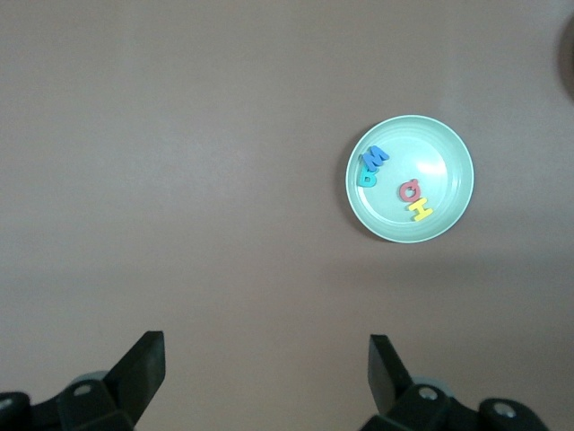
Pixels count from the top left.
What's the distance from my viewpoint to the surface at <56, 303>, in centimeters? The surface at <56, 303> has a depth from the camera of 60.7 cm.
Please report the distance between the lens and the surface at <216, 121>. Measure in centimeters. The distance from the camera to the surface at <216, 121> is 56.9 cm.
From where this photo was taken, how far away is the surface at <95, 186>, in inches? The depth of the surface at <95, 186> is 23.1 in.
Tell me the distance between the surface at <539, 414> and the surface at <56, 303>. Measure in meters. The distance separating the surface at <539, 414> and the surface at <56, 303> is roughly 0.862 m.
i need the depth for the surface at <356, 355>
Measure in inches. The estimated depth of the surface at <356, 355> from the camera is 23.5 in.
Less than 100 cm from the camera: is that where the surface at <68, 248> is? yep
